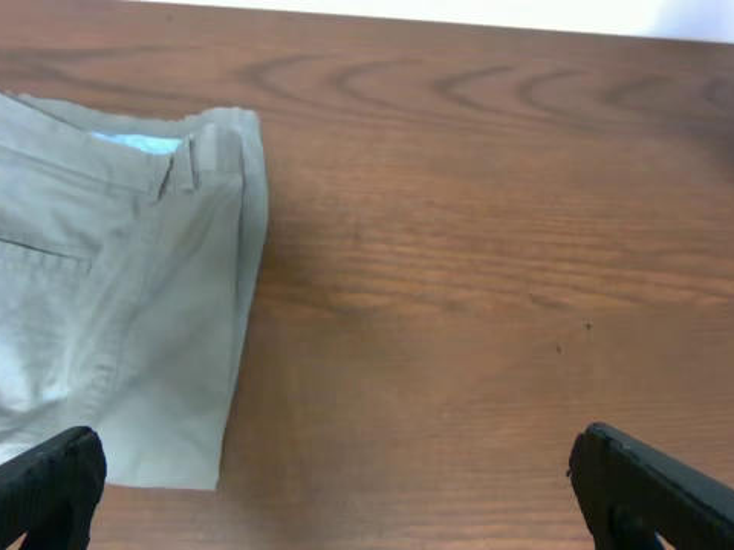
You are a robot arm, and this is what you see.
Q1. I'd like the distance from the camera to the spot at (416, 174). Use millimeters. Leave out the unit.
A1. 469

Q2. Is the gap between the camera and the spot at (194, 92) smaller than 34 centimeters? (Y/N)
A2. N.

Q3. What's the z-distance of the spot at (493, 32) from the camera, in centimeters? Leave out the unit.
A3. 57.6

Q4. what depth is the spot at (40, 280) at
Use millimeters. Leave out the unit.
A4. 324

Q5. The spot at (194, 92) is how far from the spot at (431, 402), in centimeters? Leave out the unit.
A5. 35.2

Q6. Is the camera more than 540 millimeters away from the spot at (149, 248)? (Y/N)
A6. N.

